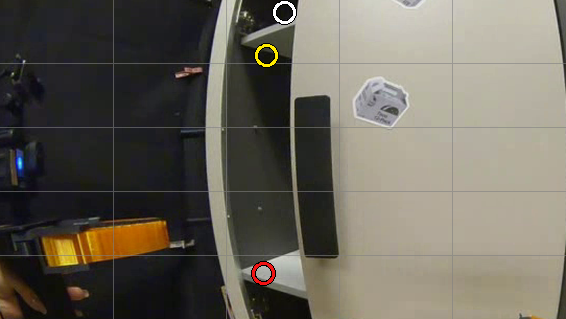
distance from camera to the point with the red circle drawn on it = 21.7 inches
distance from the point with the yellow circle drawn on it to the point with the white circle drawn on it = 4.9 inches
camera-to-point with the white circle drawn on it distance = 25.4 inches
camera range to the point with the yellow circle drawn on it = 24.6 inches
